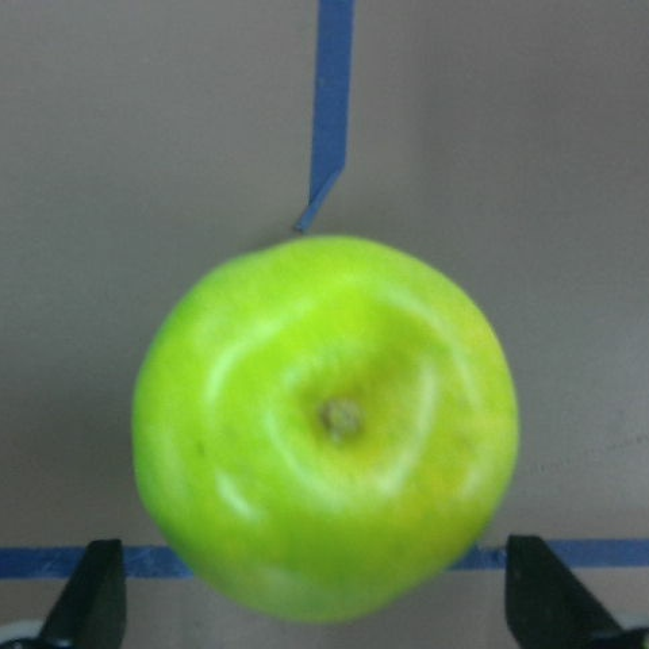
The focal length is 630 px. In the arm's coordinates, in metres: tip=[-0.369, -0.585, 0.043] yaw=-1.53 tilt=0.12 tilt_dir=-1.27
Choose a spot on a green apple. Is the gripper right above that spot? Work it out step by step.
Green apple: at (326, 411)
Going straight down, the gripper lands at: (310, 551)
Error right in the image ~ 0.001 m
Error up in the image ~ 0.041 m
Image right, in the arm's axes = (cos(yaw), sin(yaw)) = (cos(-1.53), sin(-1.53)) = (0.041, -0.999)
Image up, in the arm's axes = (-sin(yaw), cos(yaw)) = (0.999, 0.041)
Move = error right * image right + error up * image up = 0.001 * (0.041, -0.999) + 0.041 * (0.999, 0.041) = (0.041, 0.001) m
Target = tip + move = (-0.369, -0.585) + (0.041, 0.001) = (-0.328, -0.584) m
Length of the move = sqrt(0.041**2 + 0.001**2) = 0.041 m
Lined up (within 0.02 m)? 0.041 >= 0.02, so no
